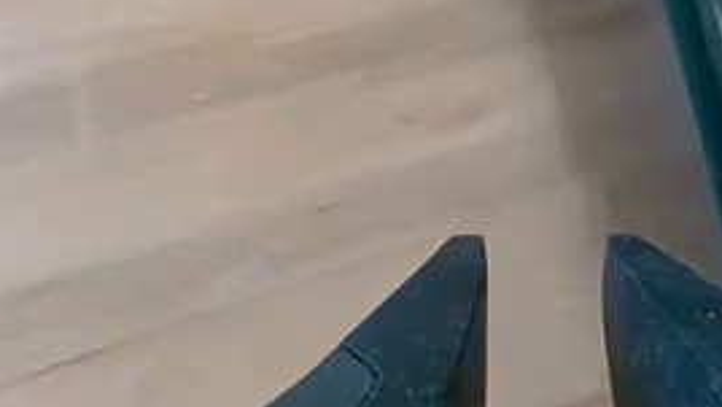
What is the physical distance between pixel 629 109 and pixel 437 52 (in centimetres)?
3.1

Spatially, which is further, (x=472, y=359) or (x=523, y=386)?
(x=523, y=386)

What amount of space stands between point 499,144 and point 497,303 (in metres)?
0.023

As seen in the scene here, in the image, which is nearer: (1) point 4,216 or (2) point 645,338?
(2) point 645,338

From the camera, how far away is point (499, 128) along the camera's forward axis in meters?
0.123

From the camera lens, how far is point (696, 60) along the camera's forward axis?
0.396 feet

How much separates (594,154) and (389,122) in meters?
0.031

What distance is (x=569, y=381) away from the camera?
0.434ft

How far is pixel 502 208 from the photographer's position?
126 mm

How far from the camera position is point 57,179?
11.5 cm

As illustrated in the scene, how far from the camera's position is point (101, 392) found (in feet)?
0.397

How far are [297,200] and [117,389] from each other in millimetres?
34

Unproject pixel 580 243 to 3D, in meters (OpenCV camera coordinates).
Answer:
(0.033, 0.006, 0.129)

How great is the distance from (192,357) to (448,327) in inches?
2.08

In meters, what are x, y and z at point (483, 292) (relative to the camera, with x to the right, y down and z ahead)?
(0.013, 0.009, 0.089)

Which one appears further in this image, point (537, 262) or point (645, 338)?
point (537, 262)

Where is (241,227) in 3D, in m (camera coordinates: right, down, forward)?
(-0.015, 0.003, 0.120)

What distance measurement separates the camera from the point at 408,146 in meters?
0.122

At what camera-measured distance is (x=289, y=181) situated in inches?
4.72

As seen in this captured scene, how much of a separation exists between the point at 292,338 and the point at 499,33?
51 millimetres

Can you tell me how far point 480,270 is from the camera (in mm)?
94
